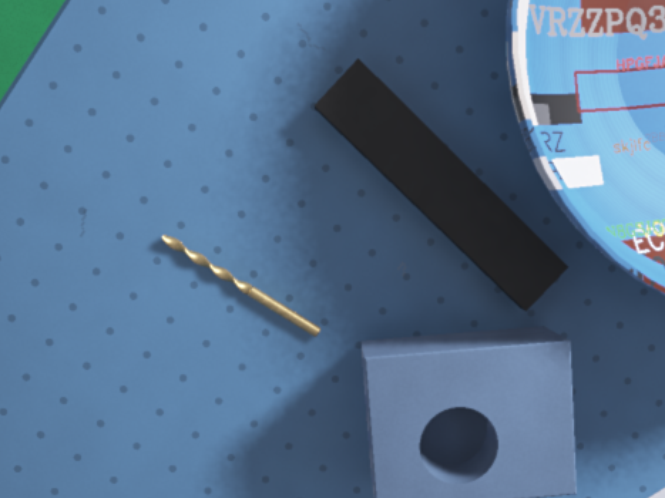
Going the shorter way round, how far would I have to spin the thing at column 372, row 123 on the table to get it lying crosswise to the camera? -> 43°
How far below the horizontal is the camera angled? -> 88°
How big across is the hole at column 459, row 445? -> 2.3 cm
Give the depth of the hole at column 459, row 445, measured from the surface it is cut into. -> 1.9 cm
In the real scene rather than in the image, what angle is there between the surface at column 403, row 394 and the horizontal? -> 0°
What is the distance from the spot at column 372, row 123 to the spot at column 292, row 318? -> 6.6 cm
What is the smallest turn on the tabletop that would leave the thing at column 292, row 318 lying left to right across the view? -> 32°
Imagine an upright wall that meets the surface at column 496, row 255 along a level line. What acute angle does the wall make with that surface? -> 90°
